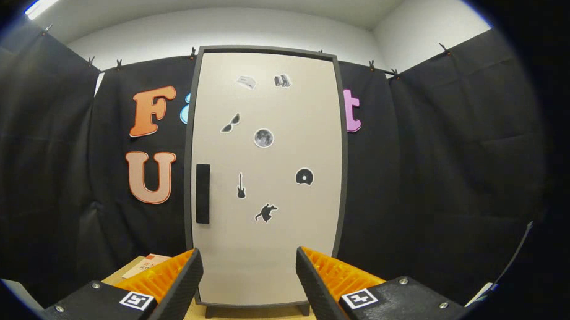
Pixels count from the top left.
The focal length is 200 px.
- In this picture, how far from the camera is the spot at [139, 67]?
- around 86 centimeters
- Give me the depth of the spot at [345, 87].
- around 118 centimeters
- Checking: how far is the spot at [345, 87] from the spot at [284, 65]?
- around 84 centimeters
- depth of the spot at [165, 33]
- around 98 centimeters
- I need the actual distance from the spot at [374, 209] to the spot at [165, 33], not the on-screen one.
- around 195 centimeters
